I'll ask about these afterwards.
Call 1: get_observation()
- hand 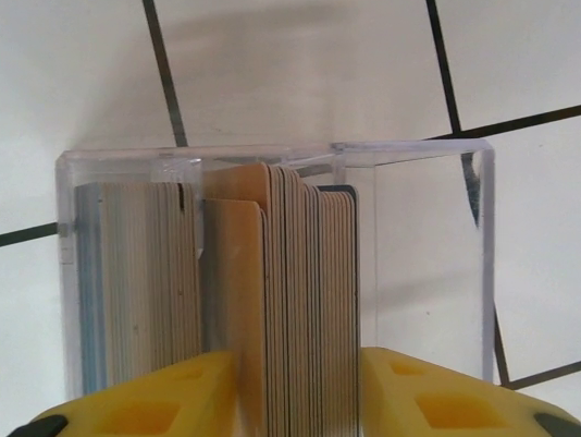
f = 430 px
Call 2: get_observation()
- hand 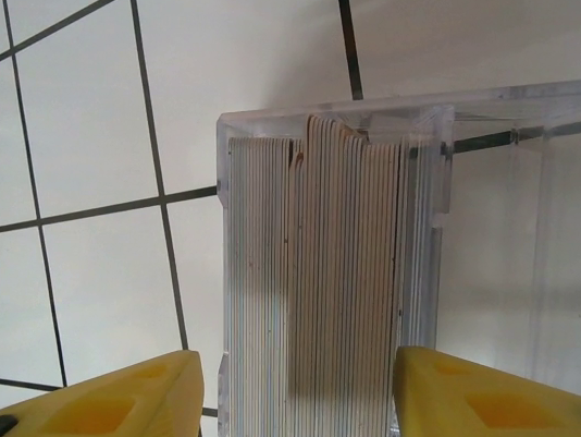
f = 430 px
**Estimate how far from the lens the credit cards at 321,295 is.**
9.5 centimetres

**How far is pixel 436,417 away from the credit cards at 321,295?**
3.5 centimetres

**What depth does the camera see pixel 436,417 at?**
6.8 centimetres

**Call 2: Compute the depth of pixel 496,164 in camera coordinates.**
13.2 centimetres

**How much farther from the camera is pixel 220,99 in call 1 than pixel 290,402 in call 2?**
4.8 centimetres

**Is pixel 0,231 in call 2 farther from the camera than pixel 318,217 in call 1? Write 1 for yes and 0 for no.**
1

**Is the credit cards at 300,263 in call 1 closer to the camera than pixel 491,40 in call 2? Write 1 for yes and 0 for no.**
1

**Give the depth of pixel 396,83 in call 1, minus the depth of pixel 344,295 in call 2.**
6.3 centimetres

